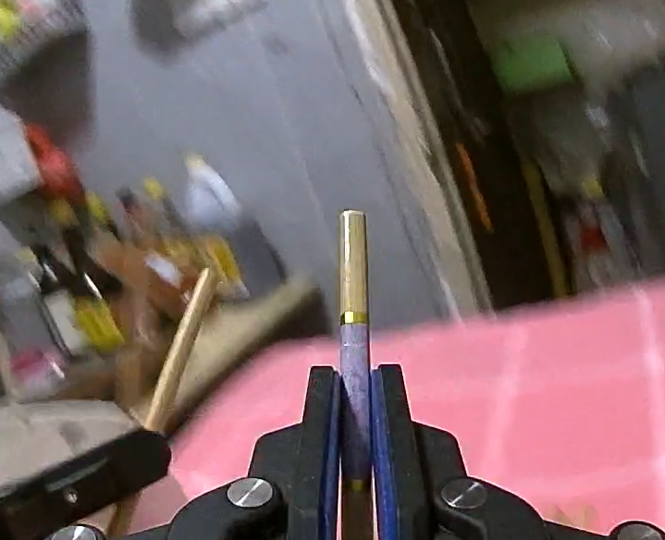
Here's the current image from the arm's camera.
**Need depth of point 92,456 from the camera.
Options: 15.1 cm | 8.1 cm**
15.1 cm

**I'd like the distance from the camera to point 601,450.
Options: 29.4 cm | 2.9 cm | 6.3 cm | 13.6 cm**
29.4 cm

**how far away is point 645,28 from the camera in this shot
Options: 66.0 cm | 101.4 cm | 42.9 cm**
101.4 cm

